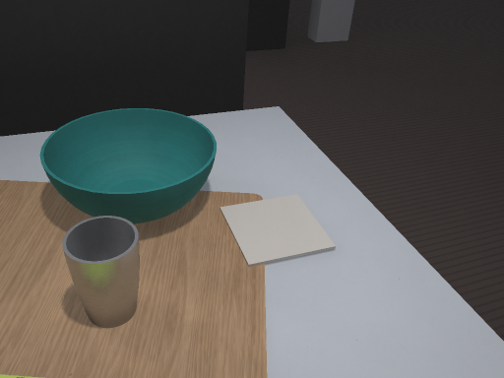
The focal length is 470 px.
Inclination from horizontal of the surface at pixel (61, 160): 67°
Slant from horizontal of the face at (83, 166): 51°
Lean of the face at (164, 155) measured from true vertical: 40°
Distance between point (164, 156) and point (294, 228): 7 inches
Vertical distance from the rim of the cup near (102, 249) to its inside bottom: 3 inches
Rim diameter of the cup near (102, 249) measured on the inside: 2 inches
